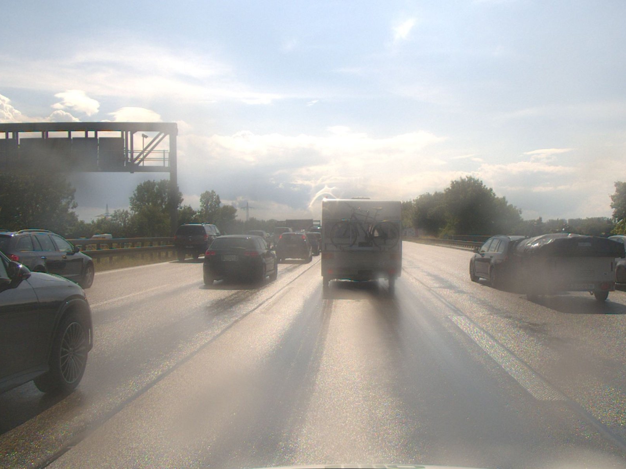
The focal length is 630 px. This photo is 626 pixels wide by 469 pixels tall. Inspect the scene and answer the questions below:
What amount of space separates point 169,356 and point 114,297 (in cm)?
748

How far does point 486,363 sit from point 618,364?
154 cm

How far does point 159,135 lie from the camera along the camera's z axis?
39.8 m

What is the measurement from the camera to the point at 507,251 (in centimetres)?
1702

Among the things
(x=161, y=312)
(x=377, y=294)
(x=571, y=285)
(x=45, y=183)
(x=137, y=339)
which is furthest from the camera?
(x=45, y=183)

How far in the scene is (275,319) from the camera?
11.0 meters

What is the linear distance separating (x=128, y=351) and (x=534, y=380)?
4868mm

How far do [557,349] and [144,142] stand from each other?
36154 mm

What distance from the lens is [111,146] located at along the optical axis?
135 feet

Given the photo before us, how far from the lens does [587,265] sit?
41.8 feet

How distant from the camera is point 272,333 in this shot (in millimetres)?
9486

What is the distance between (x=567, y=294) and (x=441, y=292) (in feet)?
11.8

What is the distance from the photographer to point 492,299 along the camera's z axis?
46.6ft

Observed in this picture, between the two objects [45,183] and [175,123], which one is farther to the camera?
[45,183]

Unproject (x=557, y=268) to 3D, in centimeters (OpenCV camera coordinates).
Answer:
(514, 69, 1309)

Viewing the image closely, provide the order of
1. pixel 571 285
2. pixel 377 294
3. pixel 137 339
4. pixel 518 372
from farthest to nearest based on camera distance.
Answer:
1. pixel 377 294
2. pixel 571 285
3. pixel 137 339
4. pixel 518 372

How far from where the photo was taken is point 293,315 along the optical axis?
1160 centimetres

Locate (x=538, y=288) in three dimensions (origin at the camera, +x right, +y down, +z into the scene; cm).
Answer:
(503, 115, 1392)

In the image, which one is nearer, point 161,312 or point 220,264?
point 161,312

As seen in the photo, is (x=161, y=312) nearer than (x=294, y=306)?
Yes

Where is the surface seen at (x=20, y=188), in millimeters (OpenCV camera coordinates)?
(-28386, -4258, 62783)

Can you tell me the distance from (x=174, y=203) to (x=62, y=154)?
812cm

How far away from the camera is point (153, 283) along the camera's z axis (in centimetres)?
1841
